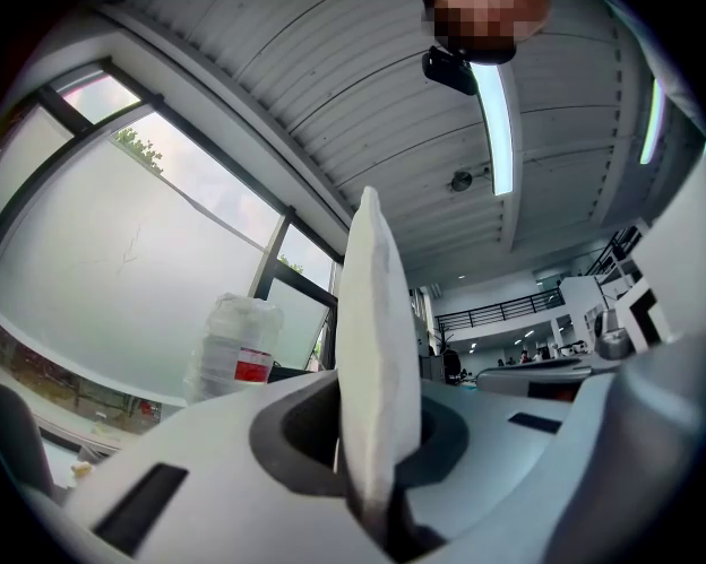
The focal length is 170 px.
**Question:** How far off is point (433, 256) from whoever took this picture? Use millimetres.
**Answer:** 2469 millimetres

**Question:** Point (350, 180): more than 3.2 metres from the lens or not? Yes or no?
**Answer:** no

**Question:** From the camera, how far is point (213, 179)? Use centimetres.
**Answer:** 98.6 centimetres

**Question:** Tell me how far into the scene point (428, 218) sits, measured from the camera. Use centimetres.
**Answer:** 190.9 centimetres

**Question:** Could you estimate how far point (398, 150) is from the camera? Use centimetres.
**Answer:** 129.3 centimetres

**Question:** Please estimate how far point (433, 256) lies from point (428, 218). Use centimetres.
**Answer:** 74.5 centimetres

